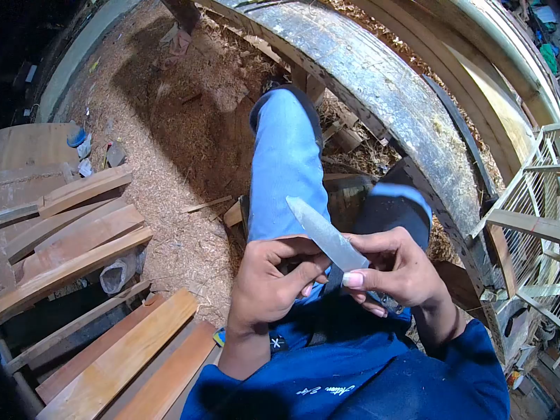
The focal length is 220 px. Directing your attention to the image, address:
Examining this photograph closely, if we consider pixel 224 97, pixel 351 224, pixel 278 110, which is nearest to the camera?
pixel 278 110

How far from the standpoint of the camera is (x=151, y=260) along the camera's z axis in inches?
36.84

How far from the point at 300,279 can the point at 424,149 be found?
0.839 feet

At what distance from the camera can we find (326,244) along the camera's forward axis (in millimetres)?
191

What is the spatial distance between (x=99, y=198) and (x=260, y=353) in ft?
3.761

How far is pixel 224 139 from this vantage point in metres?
0.913

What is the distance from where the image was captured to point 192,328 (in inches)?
33.35

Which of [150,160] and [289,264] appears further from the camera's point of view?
[150,160]

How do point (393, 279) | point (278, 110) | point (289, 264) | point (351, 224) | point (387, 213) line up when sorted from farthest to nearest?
point (351, 224) > point (387, 213) > point (278, 110) > point (289, 264) > point (393, 279)

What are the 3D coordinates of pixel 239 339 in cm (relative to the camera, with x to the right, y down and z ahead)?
(-5.4, 16.2, 23.3)

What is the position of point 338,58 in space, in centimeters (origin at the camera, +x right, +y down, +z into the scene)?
(8.6, -23.5, 26.3)

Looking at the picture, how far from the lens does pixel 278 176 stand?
330 mm

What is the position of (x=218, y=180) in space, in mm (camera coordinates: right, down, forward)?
(-269, -126, 904)

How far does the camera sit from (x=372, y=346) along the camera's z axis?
26.7 centimetres

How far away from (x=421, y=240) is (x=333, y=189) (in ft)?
0.831

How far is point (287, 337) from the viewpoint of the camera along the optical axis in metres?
0.323

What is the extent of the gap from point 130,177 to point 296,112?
1.038 metres

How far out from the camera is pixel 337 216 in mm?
528

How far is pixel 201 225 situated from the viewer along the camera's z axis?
878 millimetres

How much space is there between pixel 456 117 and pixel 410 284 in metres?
0.290

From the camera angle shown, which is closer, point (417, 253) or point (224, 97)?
point (417, 253)

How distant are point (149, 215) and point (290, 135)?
913mm

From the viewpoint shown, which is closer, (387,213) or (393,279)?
(393,279)
